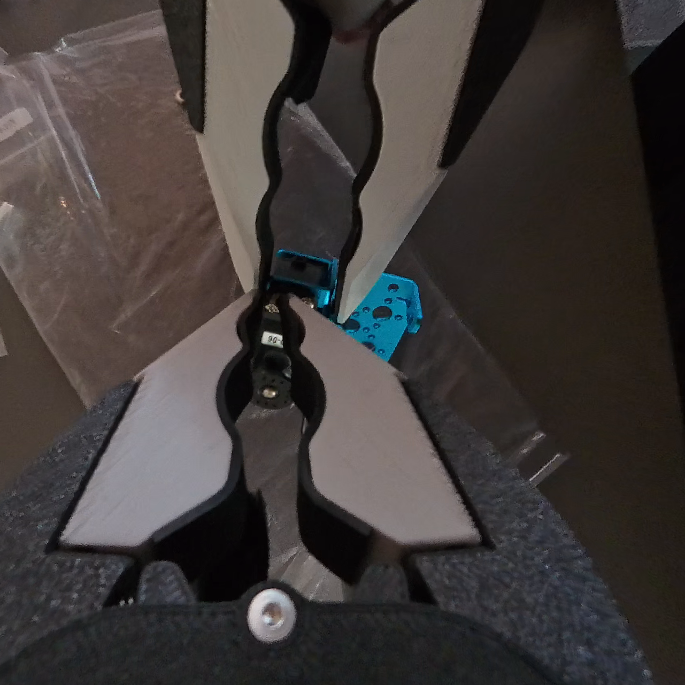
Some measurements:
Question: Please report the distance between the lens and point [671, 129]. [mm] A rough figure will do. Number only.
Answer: 252

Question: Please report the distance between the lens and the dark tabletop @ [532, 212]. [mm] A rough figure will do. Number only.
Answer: 246

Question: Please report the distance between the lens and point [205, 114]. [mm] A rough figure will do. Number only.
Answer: 120

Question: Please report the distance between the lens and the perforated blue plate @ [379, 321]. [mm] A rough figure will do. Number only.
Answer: 182

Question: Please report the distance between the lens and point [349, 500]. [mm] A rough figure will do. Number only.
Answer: 71

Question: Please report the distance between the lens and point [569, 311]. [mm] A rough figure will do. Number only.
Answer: 244

